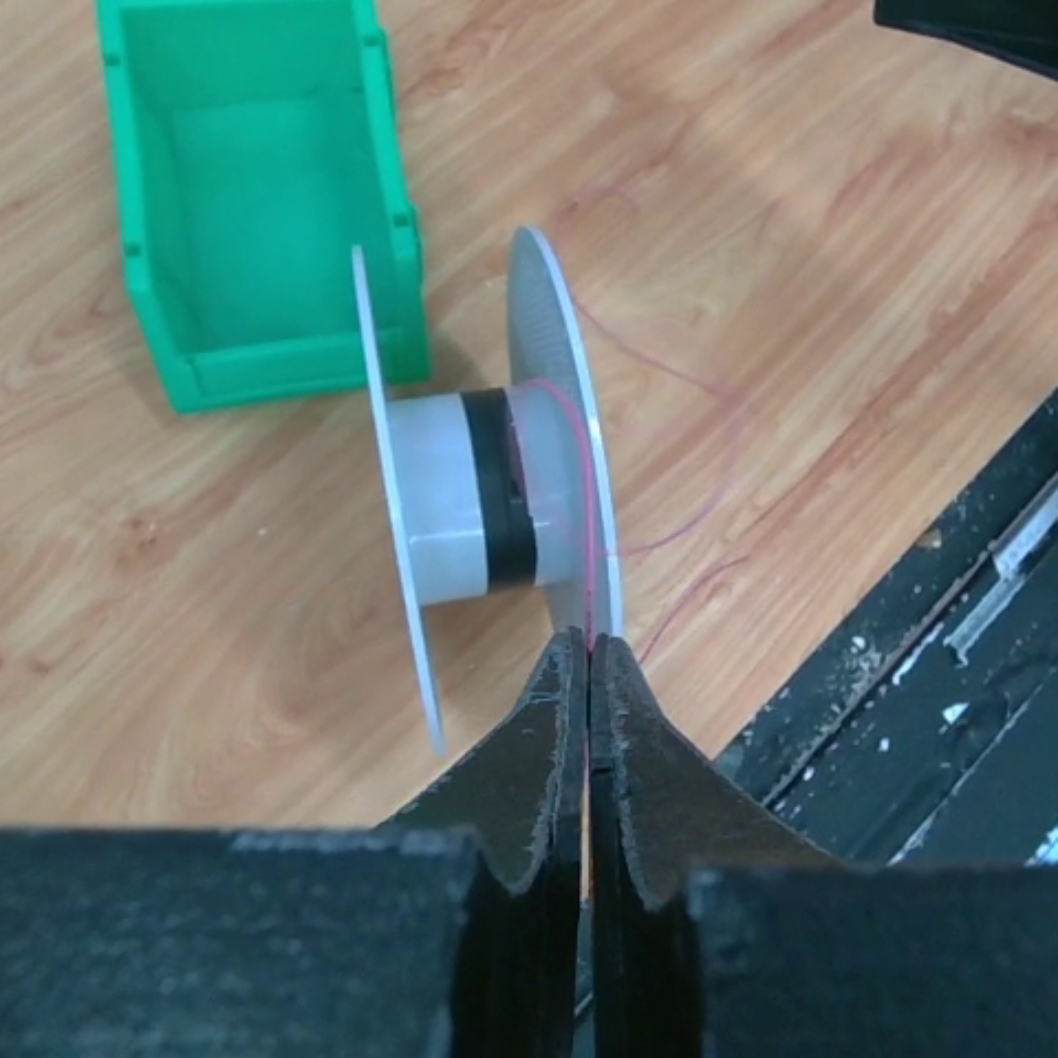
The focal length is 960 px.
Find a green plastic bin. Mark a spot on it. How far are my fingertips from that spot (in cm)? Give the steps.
Where the fingertips would meet: pixel (587, 650), depth: about 14.9 cm
Green plastic bin: pixel (252, 100), depth: about 49.3 cm
Ahead = object depth - fingertip depth = 49.3 - 14.9 = 34.4 cm
Right of the fingertips: about -17.8 cm
Down from the fingertips: about -24.5 cm
Distance = sqrt(ahead^2 + right^2 + down^2) = sqrt(34.4^2 + (-17.8)^2 + (-24.5)^2) = 45.8 cm
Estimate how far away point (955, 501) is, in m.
0.540
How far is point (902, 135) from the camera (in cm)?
55.8
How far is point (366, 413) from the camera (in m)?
0.482
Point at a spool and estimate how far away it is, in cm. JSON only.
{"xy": [492, 452], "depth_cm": 34.6}
